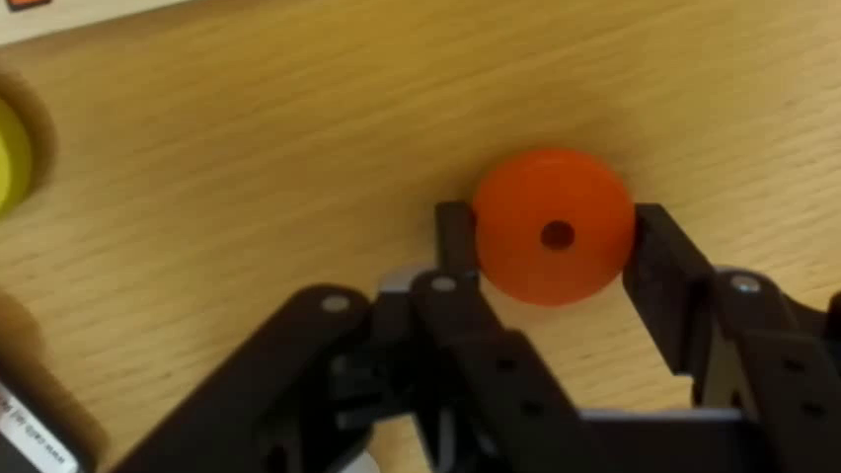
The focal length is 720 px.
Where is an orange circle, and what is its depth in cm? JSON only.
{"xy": [551, 270], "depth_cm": 16.1}
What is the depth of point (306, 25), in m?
0.163
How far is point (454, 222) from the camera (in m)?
0.153
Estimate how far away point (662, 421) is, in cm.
9.6
